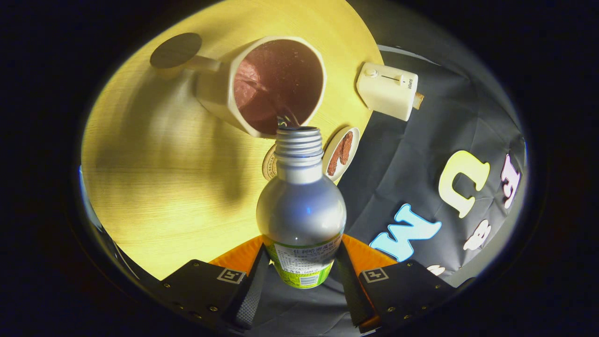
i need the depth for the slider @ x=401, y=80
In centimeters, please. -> approximately 25.7 cm
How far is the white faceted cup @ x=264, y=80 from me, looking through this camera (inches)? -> approximately 5.6 in
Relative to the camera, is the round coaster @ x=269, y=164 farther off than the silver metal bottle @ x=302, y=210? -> yep
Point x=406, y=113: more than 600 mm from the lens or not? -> nope
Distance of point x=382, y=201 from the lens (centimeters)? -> approximately 65.5 cm
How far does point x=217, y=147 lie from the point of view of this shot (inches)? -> approximately 6.9 in
